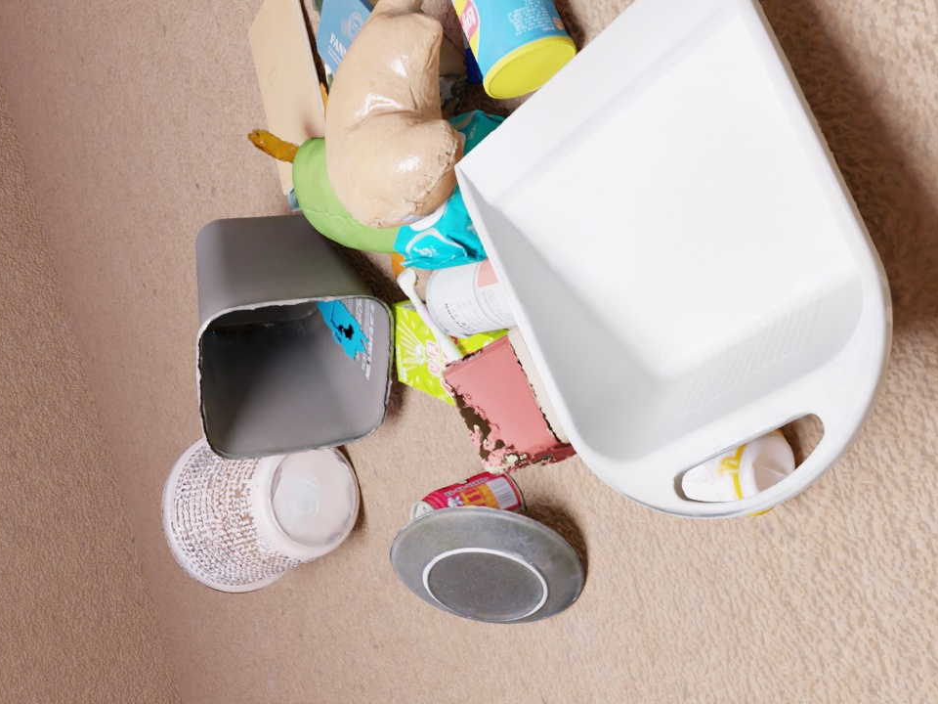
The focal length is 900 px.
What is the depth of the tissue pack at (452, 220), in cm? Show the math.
Opposite edges: (457, 115), (436, 269)
Actual span: about 12.8 cm
Span in the image = sqrt((457 - 436)^2 + (269 - 115)^2) = 155 px
Depth = focal length * actual span / span in the image = 900 * 12.8 / 155 = 74.3 cm
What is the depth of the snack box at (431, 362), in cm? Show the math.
Opposite edges: (395, 303), (504, 336)
Actual span: about 11.1 cm
Span in the image = sqrt((504 - 395)^2 + (336 - 303)^2) = 114 px
Depth = focal length * actual span / span in the image = 900 * 11.1 / 114 = 87.6 cm
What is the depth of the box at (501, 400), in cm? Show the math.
Opposite edges: (495, 340), (552, 463)
Actual span: about 9.9 cm
Span in the image = sqrt((552 - 495)^2 + (463 - 340)^2) = 136 px
Depth = focal length * actual span / span in the image = 900 * 9.9 / 136 = 65.5 cm
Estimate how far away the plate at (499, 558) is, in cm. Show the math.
Opposite edges: (389, 550), (585, 579)
Actual span: about 17.8 cm
Span in the image = sqrt((585 - 389)^2 + (579 - 550)^2) = 198 px
Depth = focal length * actual span / span in the image = 900 * 17.8 / 198 = 80.9 cm
